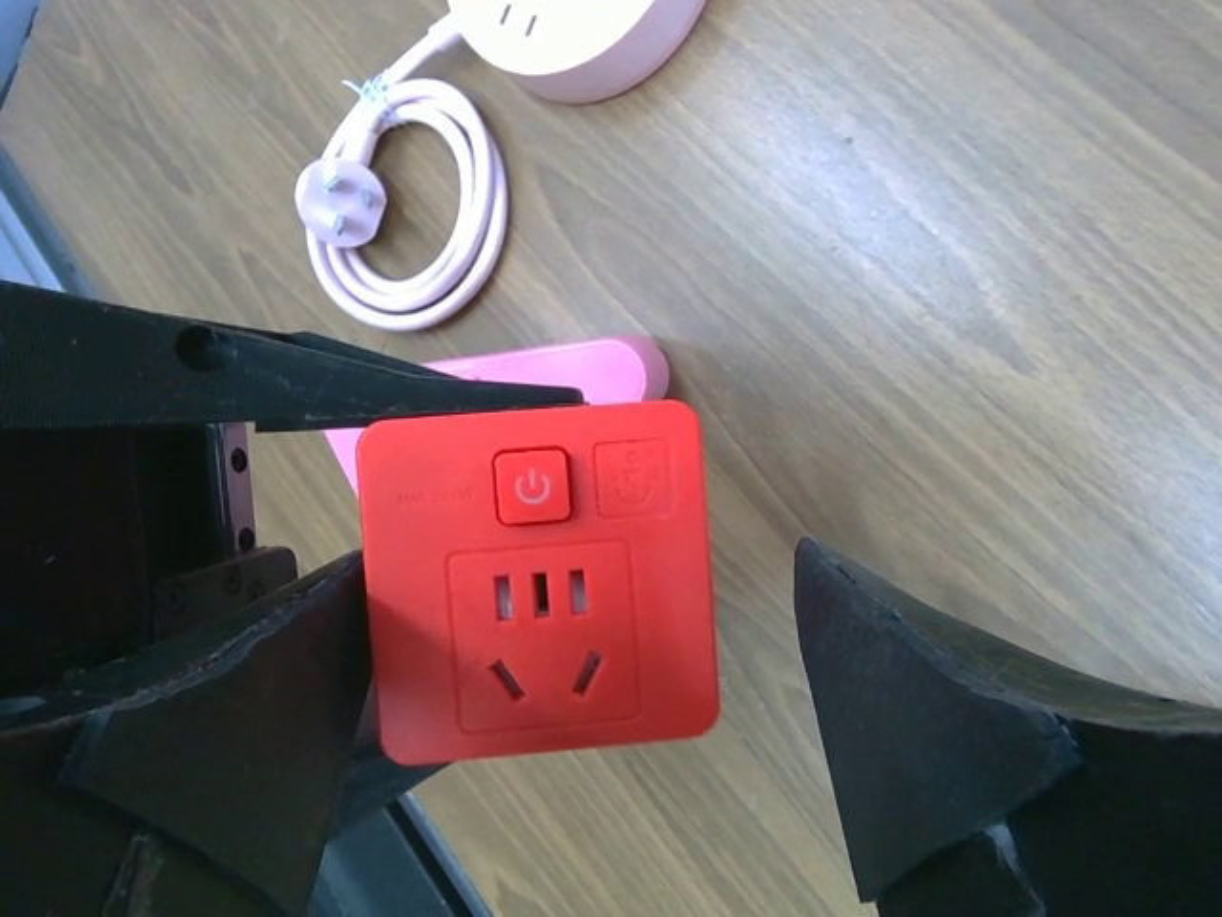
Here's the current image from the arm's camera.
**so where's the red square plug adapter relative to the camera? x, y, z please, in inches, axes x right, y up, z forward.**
[-0.5, -0.7, 5.0]

